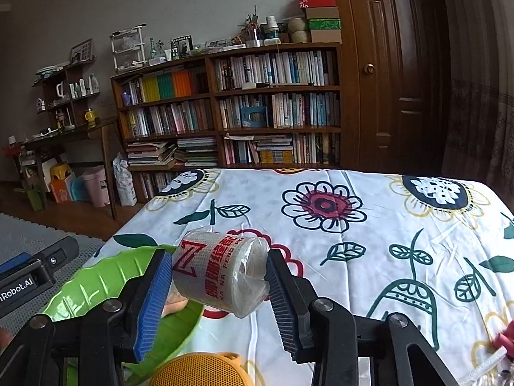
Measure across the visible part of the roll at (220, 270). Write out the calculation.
True size: about 3.6 cm
Edges: (215, 308), (226, 233)
Size in the image = sqrt((226 - 215)^2 + (308 - 233)^2) = 76 px
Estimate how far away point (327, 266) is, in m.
0.30
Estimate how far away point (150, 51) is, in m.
1.73
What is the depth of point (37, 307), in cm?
63.0
